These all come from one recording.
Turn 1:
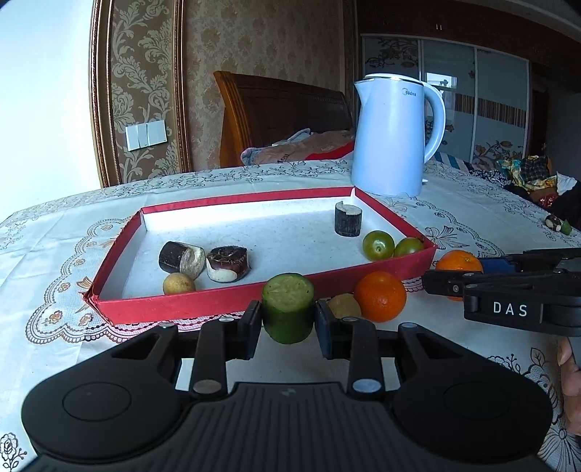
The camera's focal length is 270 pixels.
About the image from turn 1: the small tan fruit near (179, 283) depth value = 20.9 centimeters
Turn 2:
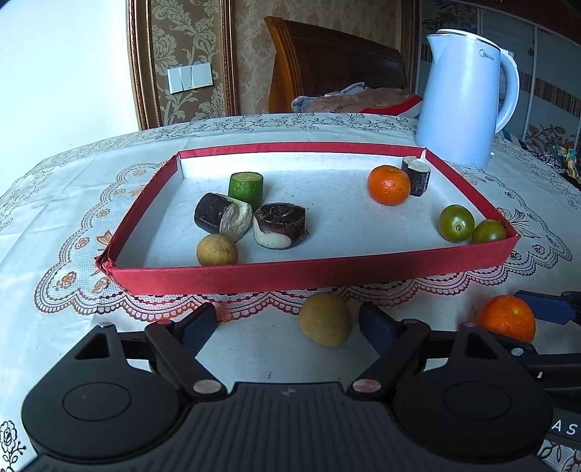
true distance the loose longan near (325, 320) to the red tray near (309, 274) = 3.5 centimeters
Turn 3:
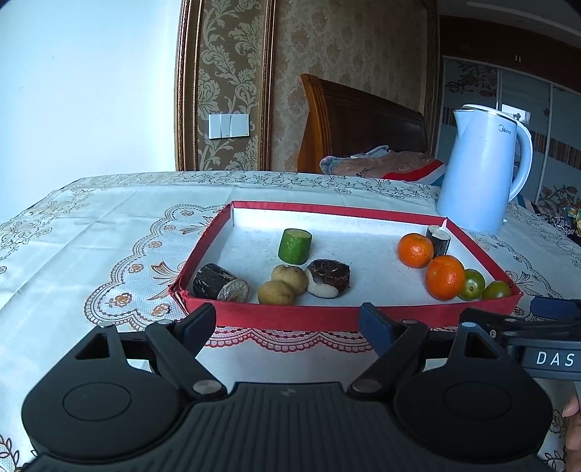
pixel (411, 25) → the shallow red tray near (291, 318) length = 282.6 centimeters
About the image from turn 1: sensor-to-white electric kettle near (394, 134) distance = 44.0 centimeters
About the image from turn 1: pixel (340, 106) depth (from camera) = 236.9 centimeters
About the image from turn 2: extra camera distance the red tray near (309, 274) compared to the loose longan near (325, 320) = 2.8 centimeters
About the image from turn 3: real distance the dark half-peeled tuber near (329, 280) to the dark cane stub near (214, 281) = 9.6 centimeters
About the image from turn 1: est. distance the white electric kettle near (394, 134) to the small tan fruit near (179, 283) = 43.0 centimeters
